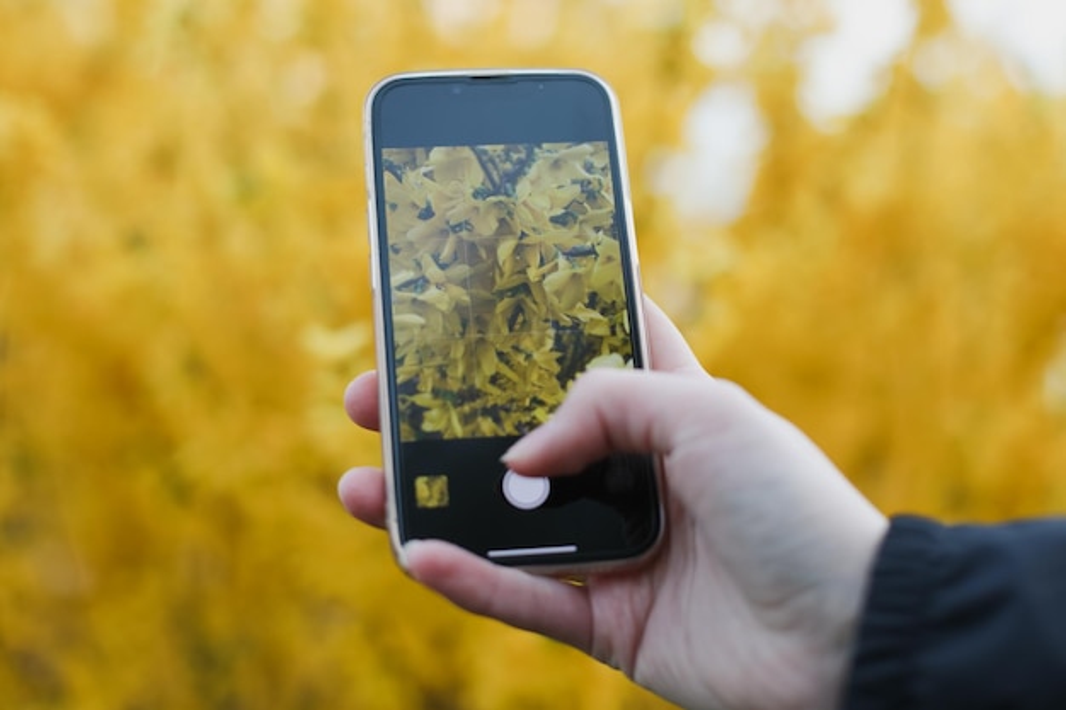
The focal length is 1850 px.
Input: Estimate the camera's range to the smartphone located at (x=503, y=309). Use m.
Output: Around 0.540 m.
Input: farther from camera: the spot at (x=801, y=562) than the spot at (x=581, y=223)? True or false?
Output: False.
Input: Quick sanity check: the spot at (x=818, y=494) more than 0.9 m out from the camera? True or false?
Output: False.
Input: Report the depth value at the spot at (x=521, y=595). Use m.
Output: Around 0.491 m.
